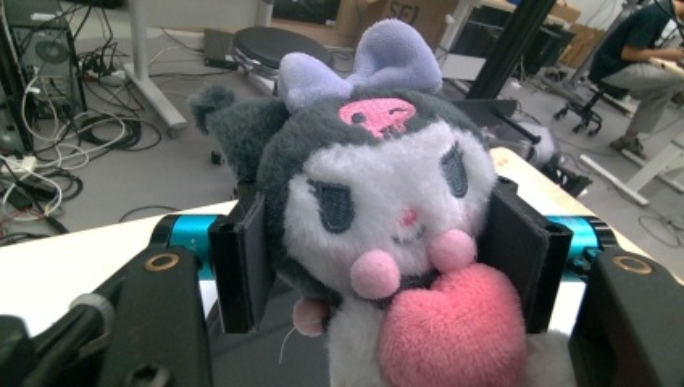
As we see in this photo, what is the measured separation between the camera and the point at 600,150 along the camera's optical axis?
2806mm

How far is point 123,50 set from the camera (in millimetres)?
1630

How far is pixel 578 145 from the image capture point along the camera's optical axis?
2.734 metres

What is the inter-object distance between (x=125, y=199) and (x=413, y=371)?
1.264m

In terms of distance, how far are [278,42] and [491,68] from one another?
2.579ft

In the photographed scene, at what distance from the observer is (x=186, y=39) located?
6.667 ft

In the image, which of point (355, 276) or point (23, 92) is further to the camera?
point (23, 92)

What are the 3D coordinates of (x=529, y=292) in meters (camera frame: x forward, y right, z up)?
(0.074, 0.040, -0.021)

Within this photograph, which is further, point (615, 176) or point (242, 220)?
point (615, 176)

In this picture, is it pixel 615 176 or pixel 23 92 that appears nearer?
pixel 23 92

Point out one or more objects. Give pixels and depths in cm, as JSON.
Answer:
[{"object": "plush toy", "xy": [379, 218], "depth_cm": 8.1}]

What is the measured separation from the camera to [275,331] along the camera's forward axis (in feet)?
0.941

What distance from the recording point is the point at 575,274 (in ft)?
0.256

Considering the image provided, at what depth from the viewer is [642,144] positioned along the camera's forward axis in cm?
291.4

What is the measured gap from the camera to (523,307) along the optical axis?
7.5 cm

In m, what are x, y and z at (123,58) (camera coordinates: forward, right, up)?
(1.580, -0.995, 0.614)

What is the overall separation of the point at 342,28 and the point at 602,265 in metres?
2.825

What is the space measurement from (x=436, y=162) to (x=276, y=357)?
245 millimetres
